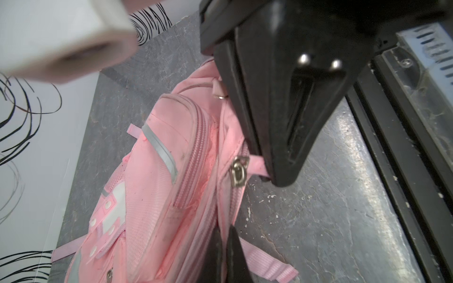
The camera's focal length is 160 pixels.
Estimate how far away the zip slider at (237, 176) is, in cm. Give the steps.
True size ≈ 1.6 cm
Opposite edges: (236, 187), (240, 156)
Size in pixels = sqrt((240 - 236)^2 + (187 - 156)^2) = 31 px
Distance from the camera = focal length * true size / size in pixels = 160 * 1.6 / 31 = 8.3 cm
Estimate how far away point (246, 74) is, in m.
0.066
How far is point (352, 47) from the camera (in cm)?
6.7
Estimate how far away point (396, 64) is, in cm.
22.3
